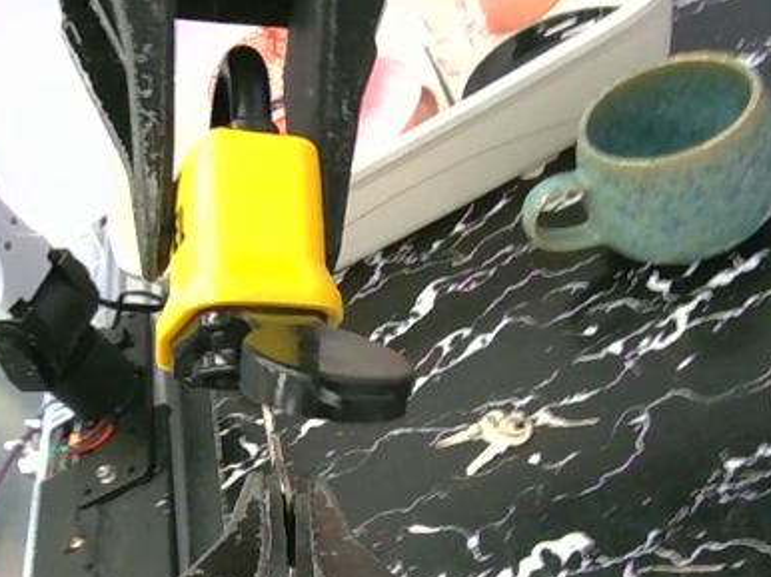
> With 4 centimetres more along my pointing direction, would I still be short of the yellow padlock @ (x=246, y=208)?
No.
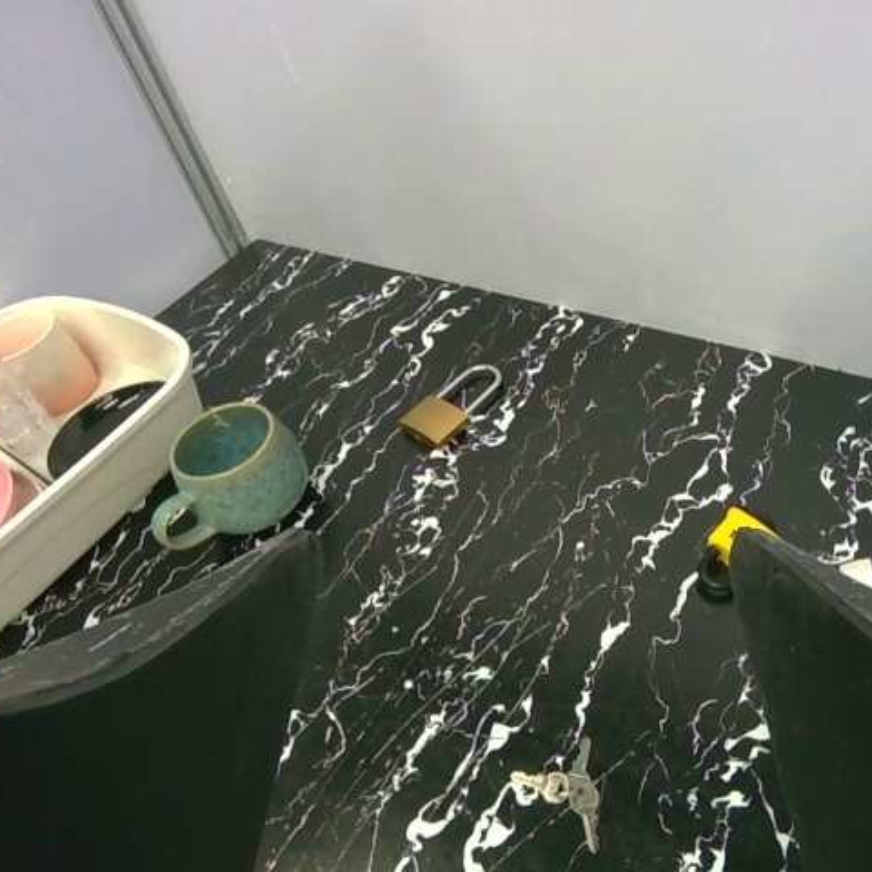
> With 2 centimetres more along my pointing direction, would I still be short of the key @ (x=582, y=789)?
Yes.
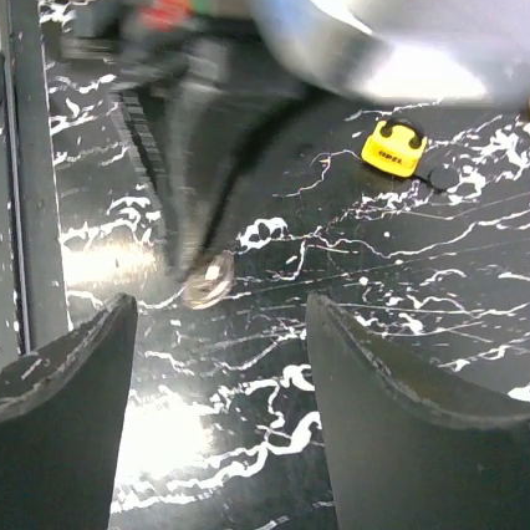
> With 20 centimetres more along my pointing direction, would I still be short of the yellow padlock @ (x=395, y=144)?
Yes.
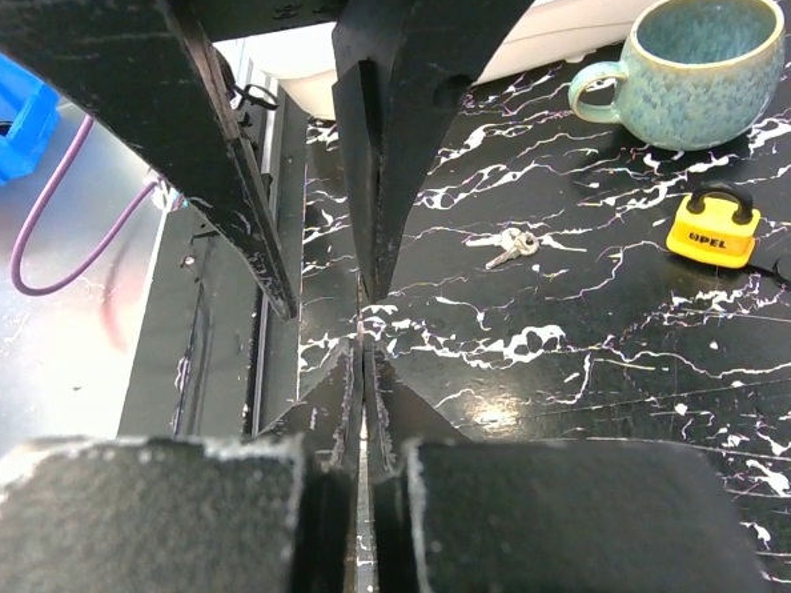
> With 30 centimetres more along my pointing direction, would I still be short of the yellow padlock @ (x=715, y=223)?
No.
